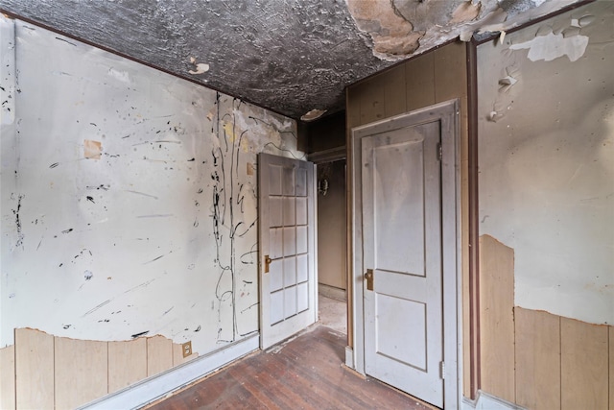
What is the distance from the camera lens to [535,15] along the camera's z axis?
146 centimetres

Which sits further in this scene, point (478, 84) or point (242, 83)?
point (242, 83)

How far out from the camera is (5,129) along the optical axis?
1401mm

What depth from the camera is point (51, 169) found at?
1.54m

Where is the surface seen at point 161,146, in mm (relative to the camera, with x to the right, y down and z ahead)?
(-1120, -451, 1993)

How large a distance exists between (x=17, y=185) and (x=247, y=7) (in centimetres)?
160

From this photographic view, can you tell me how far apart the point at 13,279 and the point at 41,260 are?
14cm

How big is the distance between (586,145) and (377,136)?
3.88 ft

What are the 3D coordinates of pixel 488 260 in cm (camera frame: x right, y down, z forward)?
(117, 36, 167)

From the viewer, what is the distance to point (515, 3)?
53.7 inches

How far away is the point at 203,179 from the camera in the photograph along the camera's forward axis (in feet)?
7.35

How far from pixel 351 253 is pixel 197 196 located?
1.41 meters

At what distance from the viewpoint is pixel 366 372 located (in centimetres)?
214

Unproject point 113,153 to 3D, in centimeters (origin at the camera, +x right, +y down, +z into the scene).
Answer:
(-132, -35, 177)

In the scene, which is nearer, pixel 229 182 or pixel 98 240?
pixel 98 240

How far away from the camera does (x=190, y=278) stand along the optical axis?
2.13 metres

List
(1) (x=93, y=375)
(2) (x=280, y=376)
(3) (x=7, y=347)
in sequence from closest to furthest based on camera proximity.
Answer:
(3) (x=7, y=347), (1) (x=93, y=375), (2) (x=280, y=376)

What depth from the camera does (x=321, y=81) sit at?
2.19 meters

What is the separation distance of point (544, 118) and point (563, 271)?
864 mm

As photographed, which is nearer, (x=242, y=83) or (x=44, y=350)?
(x=44, y=350)

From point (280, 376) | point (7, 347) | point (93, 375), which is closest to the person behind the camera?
point (7, 347)

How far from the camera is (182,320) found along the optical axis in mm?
2082

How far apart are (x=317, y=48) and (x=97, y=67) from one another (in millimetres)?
1459
